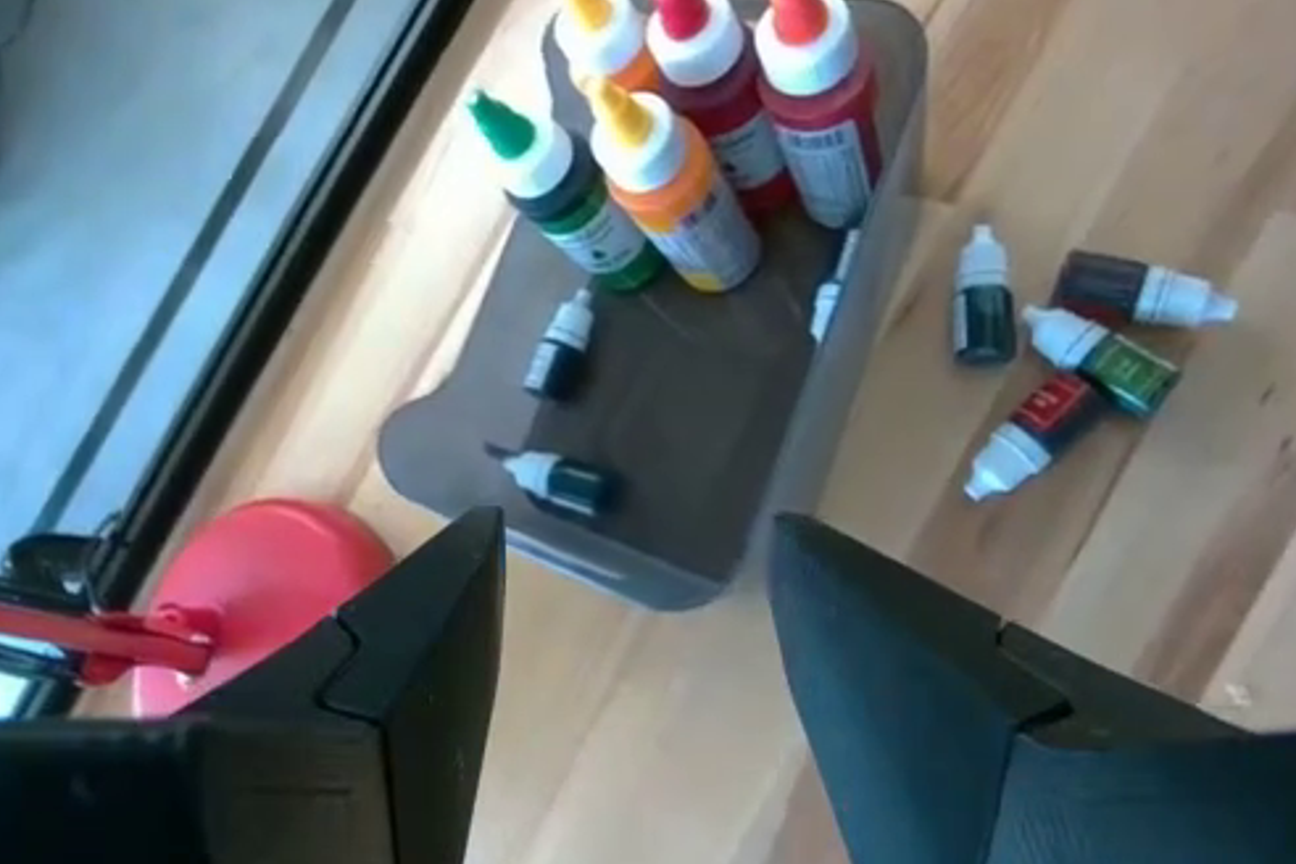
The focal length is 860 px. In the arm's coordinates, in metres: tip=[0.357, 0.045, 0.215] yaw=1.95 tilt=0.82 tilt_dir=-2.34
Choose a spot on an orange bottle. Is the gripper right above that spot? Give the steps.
Orange bottle: at (670, 190)
Spot straight below the gripper: (859, 674)
Gap right in the image ≈ -0.029 m
Gap up in the image ≈ 0.141 m
Image right, in the arm's axes = (cos(yaw), sin(yaw)) = (cos(1.95), sin(1.95)) = (-0.370, 0.929)
Image up, in the arm's axes = (-sin(yaw), cos(yaw)) = (-0.929, -0.370)
Move = gap right × image right + gap up × image up = -0.029 × (-0.370, 0.929) + 0.141 × (-0.929, -0.370) = (-0.120, -0.079) m
New position = tip + move = (0.357, 0.045) + (-0.120, -0.079) = (0.237, -0.034) m
Distance to move = √((-0.120)² + (-0.079)²) = 0.144 m
Lined up (within 0.02 m)? 0.144 ≥ 0.02, so no
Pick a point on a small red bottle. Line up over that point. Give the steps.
Small red bottle: at (817, 85)
Spot straight below the gripper: (859, 674)
Gap right in the image ≈ 0.019 m, after correcting for the viewing angle (in raw pixels, the point is left of the landing spot)
Gap up in the image ≈ 0.157 m
Image right, in the arm's axes = (cos(yaw), sin(yaw)) = (cos(1.95), sin(1.95)) = (-0.370, 0.929)
Image up, in the arm's axes = (-sin(yaw), cos(yaw)) = (-0.929, -0.370)
Move = gap right × image right + gap up × image up = 0.019 × (-0.370, 0.929) + 0.157 × (-0.929, -0.370) = (-0.153, -0.040) m
New position = tip + move = (0.357, 0.045) + (-0.153, -0.040) = (0.204, 0.005) m
Distance to move = √((-0.153)² + (-0.040)²) = 0.158 m
Lined up before the move (within 0.02 m)? 0.158 ≥ 0.02, so no
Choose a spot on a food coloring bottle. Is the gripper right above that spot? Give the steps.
Food coloring bottle: at (549, 167)
Spot straight below the gripper: (859, 674)
Gap right in the image ≈ -0.066 m
Gap up in the image ≈ 0.155 m
Image right, in the arm's axes = (cos(yaw), sin(yaw)) = (cos(1.95), sin(1.95)) = (-0.370, 0.929)
Image up, in the arm's axes = (-sin(yaw), cos(yaw)) = (-0.929, -0.370)
Move = gap right × image right + gap up × image up = -0.066 × (-0.370, 0.929) + 0.155 × (-0.929, -0.370) = (-0.120, -0.119) m
New position = tip + move = (0.357, 0.045) + (-0.120, -0.119) = (0.237, -0.074) m
Distance to move = √((-0.120)² + (-0.119)²) = 0.169 m
Lined up (within 0.02 m)? 0.169 ≥ 0.02, so no
